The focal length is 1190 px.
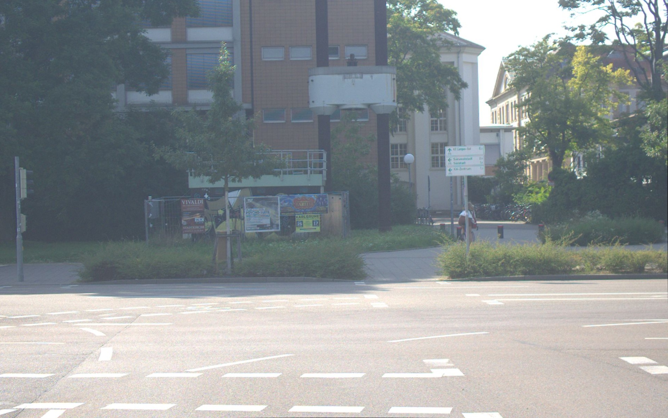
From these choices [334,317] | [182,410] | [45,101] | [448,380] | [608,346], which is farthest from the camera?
[45,101]

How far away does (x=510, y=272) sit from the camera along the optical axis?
2984 cm

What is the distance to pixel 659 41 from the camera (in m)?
62.9

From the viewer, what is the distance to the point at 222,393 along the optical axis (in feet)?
31.5

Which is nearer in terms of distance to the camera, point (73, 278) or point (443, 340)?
point (443, 340)

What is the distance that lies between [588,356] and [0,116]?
3308 cm

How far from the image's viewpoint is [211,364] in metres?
11.5

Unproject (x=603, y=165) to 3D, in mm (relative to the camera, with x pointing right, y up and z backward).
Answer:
(14021, 2024, -61453)

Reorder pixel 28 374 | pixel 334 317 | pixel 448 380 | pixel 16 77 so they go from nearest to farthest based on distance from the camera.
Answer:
1. pixel 448 380
2. pixel 28 374
3. pixel 334 317
4. pixel 16 77

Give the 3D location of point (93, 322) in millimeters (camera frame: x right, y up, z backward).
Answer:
(-3619, -1770, -18064)

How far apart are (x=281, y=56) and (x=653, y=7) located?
2215 cm

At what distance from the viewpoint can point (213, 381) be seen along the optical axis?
10537mm

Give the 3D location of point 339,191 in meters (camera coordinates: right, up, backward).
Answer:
(0.31, 0.55, -48.43)

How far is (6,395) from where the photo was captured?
9.67 m

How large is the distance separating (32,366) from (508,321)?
7.18 meters

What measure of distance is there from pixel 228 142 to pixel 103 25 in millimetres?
16024

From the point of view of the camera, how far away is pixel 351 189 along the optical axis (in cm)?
5169

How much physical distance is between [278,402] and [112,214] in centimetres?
4149

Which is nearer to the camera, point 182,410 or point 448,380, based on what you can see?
point 182,410

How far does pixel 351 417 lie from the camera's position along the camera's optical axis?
8.35 meters

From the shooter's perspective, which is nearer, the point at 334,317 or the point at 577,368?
the point at 577,368

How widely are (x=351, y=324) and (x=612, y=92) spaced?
55.0 m

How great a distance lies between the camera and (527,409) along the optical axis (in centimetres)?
859
